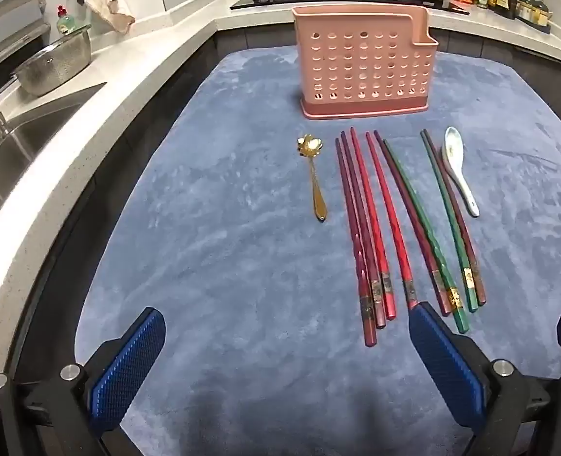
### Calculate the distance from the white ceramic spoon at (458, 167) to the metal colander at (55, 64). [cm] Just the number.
88.3

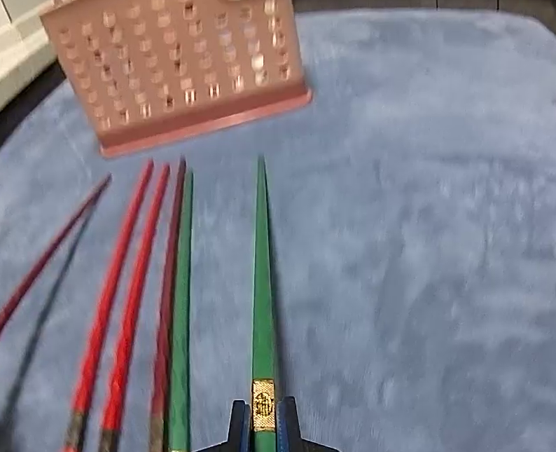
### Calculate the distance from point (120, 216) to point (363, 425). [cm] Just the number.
21.6

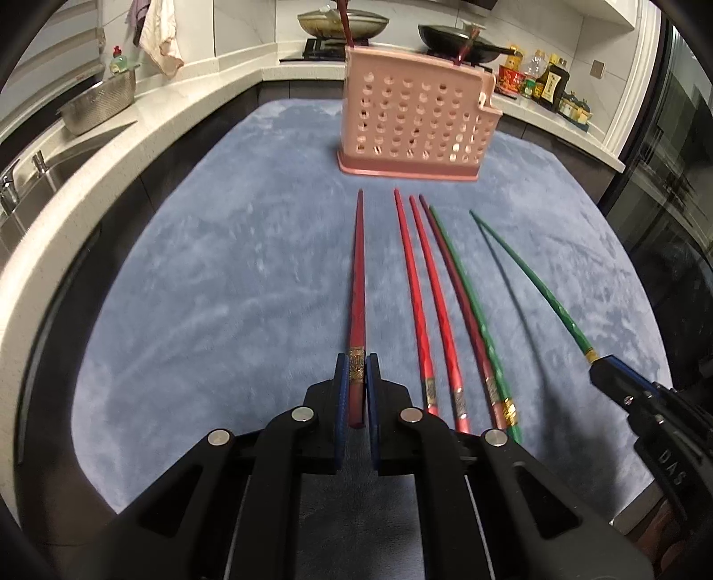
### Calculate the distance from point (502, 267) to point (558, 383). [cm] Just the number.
12.2

